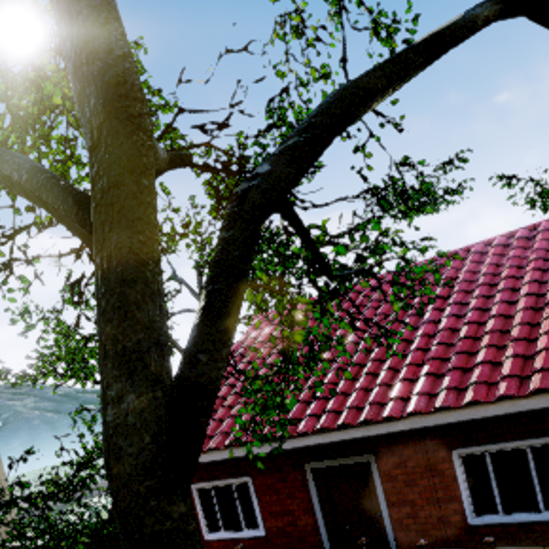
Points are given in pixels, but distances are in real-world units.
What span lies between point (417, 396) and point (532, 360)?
6.77 ft

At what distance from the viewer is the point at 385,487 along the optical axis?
1119 cm

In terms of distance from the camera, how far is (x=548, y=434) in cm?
933

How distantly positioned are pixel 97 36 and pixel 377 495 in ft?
32.1

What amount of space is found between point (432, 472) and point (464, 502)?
0.80 meters

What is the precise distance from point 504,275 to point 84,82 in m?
10.6

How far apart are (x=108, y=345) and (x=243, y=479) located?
429 inches

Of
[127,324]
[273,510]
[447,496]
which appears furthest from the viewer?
[273,510]

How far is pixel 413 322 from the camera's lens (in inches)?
514

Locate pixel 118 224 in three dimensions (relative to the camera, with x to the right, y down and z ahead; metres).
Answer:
(-0.86, -0.23, 3.65)

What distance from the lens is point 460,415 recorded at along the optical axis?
9.64 metres

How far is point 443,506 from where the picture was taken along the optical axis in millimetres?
10428

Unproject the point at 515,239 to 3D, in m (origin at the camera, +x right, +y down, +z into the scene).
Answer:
(5.63, -0.70, 13.98)

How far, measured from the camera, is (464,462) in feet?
33.6

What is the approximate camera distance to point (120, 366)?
343cm

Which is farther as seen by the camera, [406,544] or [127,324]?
[406,544]

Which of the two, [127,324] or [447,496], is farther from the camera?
[447,496]

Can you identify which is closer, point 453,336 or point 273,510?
point 453,336

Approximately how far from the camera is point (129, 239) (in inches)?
143

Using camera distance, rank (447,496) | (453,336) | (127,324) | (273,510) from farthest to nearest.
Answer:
(273,510), (453,336), (447,496), (127,324)

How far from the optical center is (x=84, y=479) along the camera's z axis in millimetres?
6738

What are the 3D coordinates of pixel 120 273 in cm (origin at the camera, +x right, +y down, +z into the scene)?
(-85, 4, 357)

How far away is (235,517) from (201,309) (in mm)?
11292
